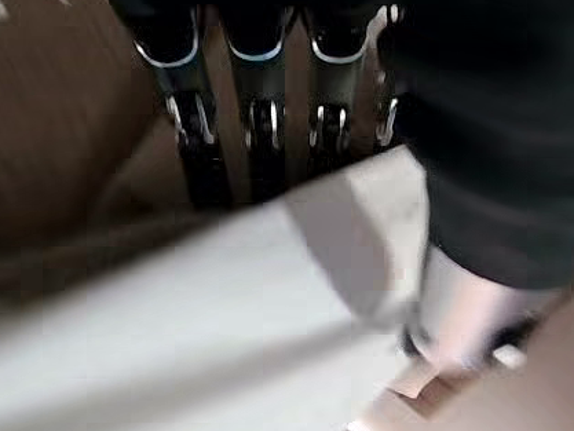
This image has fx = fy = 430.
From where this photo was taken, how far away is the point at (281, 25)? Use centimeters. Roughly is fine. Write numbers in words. Twelve centimetres.
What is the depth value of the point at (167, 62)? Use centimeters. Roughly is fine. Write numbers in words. Twelve centimetres.
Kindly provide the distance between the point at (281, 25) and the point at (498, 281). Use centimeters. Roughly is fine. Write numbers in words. Twelve centimetres.
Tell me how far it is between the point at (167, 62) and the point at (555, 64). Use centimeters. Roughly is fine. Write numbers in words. Nine centimetres.
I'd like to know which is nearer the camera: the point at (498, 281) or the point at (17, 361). The point at (17, 361).
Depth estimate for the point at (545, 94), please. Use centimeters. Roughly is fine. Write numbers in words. Nine centimetres.
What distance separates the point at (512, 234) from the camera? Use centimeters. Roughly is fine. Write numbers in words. Fourteen centimetres.
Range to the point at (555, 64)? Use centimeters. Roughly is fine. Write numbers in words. Nine centimetres.
